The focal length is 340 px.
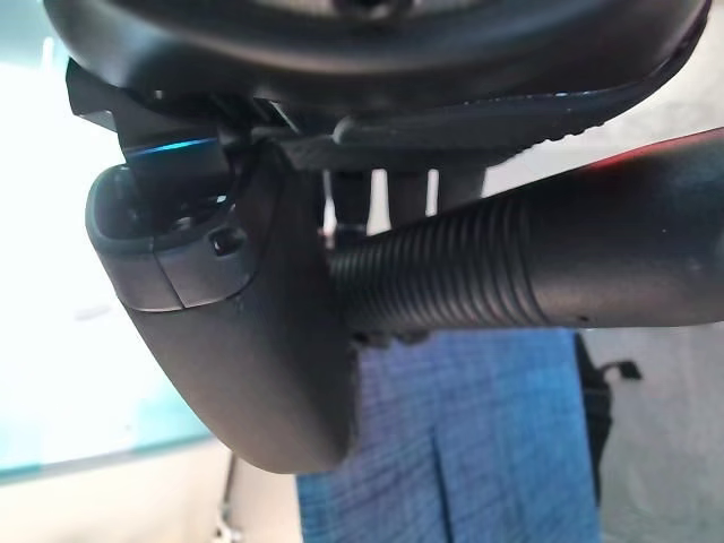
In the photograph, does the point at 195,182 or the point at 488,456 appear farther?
the point at 488,456

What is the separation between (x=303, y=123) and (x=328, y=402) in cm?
6.2

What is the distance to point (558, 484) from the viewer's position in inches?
12.99

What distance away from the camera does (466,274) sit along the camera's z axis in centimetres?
8.1

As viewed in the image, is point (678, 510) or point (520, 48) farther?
point (678, 510)

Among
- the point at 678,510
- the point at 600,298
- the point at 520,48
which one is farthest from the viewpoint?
the point at 678,510

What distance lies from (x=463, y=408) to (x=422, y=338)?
0.175 m

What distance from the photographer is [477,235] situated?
0.080 metres

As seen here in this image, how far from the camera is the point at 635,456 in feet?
2.172

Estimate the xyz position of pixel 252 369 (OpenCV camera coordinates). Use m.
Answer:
(-0.022, 0.017, 0.068)

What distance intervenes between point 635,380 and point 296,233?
0.839 m

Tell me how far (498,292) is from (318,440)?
0.186 ft

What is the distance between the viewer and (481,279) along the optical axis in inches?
3.13

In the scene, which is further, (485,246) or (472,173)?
(472,173)

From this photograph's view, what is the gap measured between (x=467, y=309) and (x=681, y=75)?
0.853 meters

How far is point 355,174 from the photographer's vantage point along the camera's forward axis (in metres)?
0.117

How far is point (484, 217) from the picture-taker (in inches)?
3.16

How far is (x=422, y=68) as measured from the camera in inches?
1.94

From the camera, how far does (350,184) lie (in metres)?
0.120

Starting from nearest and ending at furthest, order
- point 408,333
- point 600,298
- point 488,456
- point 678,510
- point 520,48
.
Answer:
point 520,48 → point 600,298 → point 408,333 → point 488,456 → point 678,510

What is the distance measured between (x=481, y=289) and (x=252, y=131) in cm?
6.0

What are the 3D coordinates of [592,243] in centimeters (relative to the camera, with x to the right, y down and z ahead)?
(4.5, -0.8, 6.6)

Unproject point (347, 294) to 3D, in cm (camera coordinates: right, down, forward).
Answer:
(-0.4, 0.3, 9.7)
